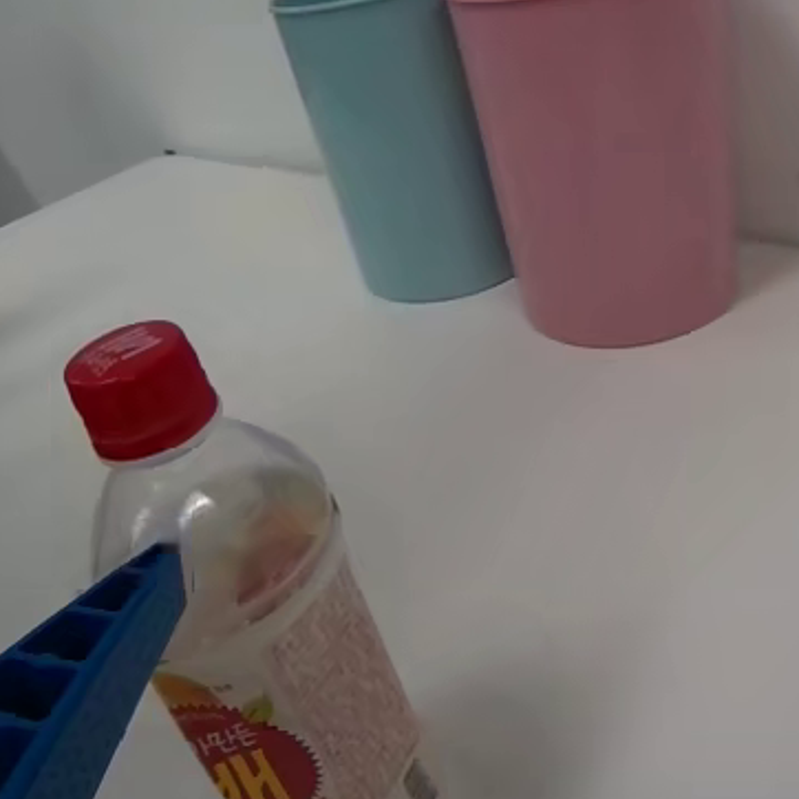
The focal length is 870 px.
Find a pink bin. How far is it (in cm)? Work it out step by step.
Position in the image: (610, 142)
Endpoints: (489, 164), (732, 119)
Size in pixels = sqrt((732 - 489)^2 + (164 - 119)^2) = 247 px
Real size ≈ 14.8 cm
Distance = focal length * real size / size in pixels = 870 * 14.8 / 247 = 52.1 cm
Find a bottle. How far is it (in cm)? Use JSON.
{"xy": [265, 661], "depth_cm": 22.8}
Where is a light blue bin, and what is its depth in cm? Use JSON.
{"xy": [402, 133], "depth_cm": 58.4}
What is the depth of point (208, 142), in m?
1.067
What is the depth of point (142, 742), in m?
0.363
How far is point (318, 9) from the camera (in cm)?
54.7
